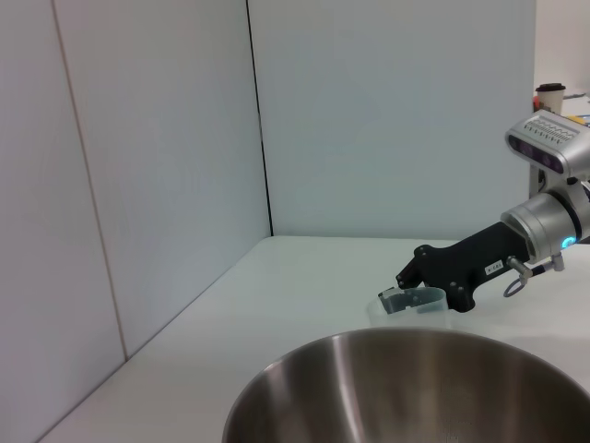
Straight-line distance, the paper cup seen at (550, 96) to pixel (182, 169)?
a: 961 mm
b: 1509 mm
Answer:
b
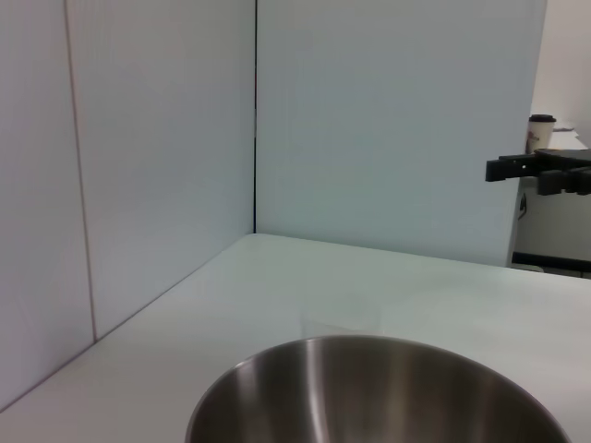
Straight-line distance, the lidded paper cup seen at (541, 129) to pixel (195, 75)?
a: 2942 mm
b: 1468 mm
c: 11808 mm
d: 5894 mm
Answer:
b
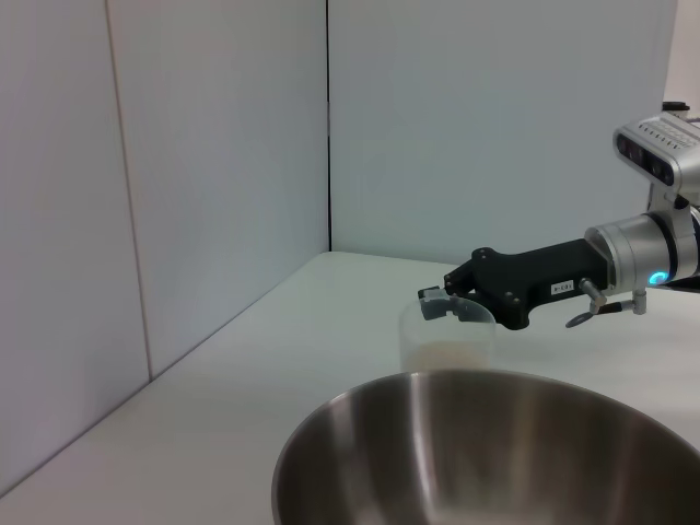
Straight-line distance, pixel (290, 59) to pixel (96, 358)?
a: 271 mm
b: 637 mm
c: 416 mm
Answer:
c
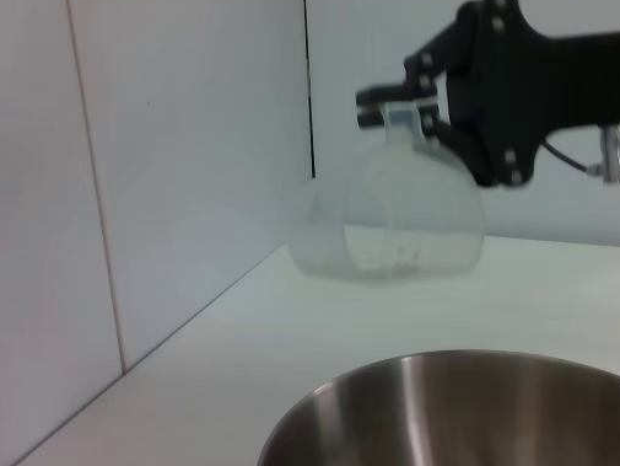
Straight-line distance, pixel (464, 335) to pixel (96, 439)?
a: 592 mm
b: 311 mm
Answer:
b
